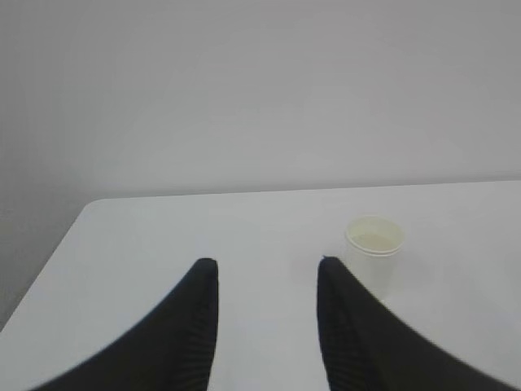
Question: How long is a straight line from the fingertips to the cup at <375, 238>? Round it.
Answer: 0.42 m

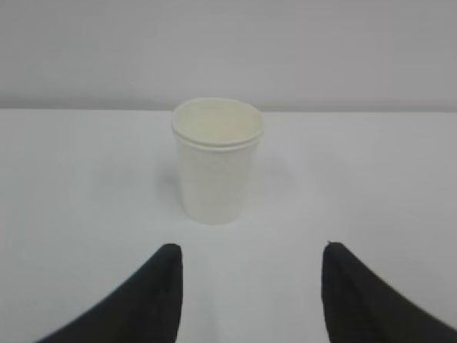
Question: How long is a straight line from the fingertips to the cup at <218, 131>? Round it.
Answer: 0.20 m

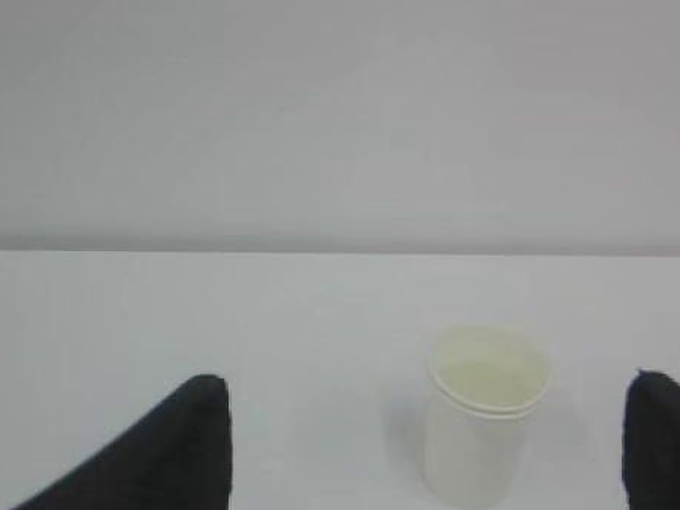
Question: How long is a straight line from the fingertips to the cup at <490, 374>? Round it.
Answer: 0.32 m

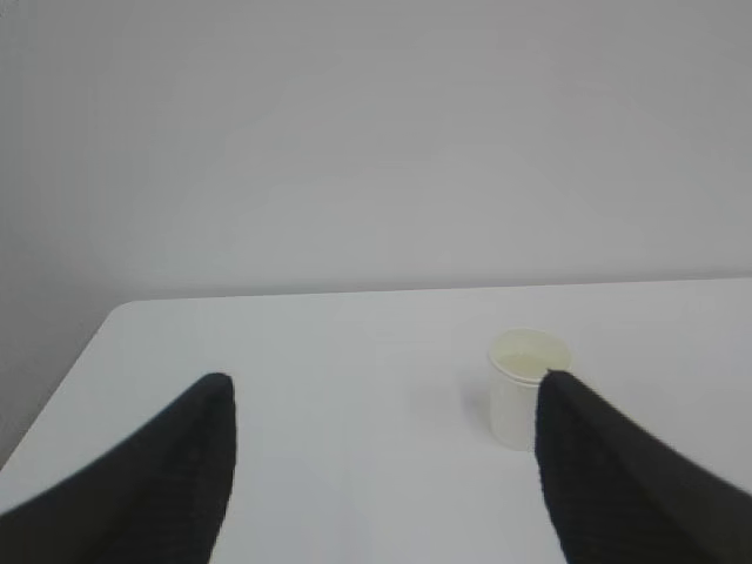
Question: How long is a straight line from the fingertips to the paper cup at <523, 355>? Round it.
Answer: 0.43 m

